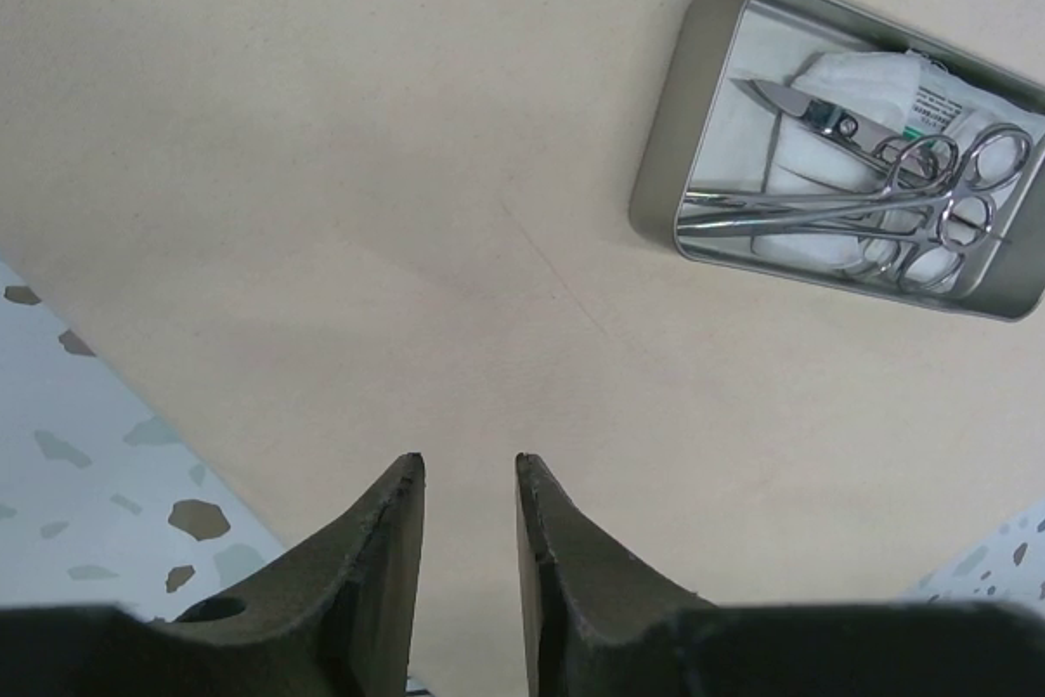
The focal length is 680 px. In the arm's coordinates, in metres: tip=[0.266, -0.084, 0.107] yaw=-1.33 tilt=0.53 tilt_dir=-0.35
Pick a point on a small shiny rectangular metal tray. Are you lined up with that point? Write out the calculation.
Small shiny rectangular metal tray: pixel (730, 37)
Going straight down, the gripper lands at: (396, 317)
Offset right in the image ≈ 0.100 m
Offset up in the image ≈ 0.088 m
Image right, in the arm's axes = (cos(yaw), sin(yaw)) = (cos(-1.33), sin(-1.33)) = (0.238, -0.971)
Image up, in the arm's axes = (-sin(yaw), cos(yaw)) = (0.971, 0.238)
Move = offset right × image right + offset up × image up = 0.100 × (0.238, -0.971) + 0.088 × (0.971, 0.238) = (0.109, -0.076) m
New position = tip + move = (0.266, -0.084) + (0.109, -0.076) = (0.375, -0.160) m
Distance to move = √(0.109² + (-0.076)²) = 0.133 m
Lined up (within 0.02 m)? 0.133 ≥ 0.02, so no
